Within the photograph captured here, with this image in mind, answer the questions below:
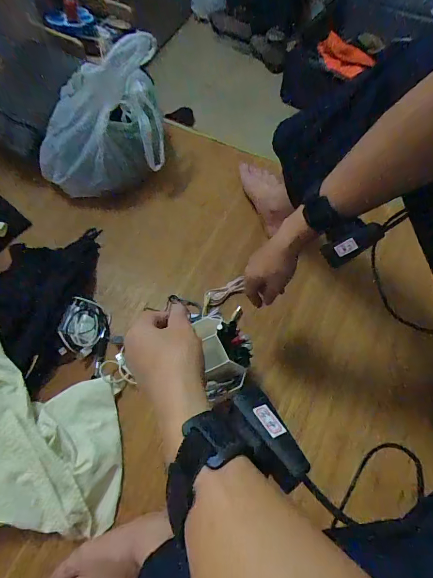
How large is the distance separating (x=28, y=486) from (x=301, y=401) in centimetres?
47.9

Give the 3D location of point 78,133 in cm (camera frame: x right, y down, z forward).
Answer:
(-28.1, -31.5, 69.0)

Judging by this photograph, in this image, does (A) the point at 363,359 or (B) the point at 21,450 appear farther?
(A) the point at 363,359

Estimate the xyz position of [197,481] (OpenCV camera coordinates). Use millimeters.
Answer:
(-10, 105, 186)

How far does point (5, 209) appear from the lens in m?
0.756

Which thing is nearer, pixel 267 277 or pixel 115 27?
pixel 267 277

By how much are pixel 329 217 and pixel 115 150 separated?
0.508m

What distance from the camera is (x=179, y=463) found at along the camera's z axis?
0.636 feet

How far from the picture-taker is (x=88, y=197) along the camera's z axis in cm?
80.0

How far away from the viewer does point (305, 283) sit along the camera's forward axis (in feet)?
2.256

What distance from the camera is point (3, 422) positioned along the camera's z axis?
22.21 inches

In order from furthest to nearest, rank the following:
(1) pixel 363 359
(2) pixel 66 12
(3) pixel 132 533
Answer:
(2) pixel 66 12 → (1) pixel 363 359 → (3) pixel 132 533

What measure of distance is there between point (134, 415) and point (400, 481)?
0.460 meters

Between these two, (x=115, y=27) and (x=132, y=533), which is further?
(x=115, y=27)

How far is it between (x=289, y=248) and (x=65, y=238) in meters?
0.557

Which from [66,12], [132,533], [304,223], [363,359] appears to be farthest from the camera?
[66,12]

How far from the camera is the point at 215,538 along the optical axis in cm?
16.7

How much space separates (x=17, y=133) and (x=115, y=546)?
0.846 metres

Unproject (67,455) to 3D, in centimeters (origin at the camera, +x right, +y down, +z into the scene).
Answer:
(-24.1, 26.9, 54.8)

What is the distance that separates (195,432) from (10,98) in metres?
0.839

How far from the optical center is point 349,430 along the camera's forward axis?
2.028 feet

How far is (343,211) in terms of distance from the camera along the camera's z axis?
400 millimetres

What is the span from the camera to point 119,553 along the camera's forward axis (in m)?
0.473
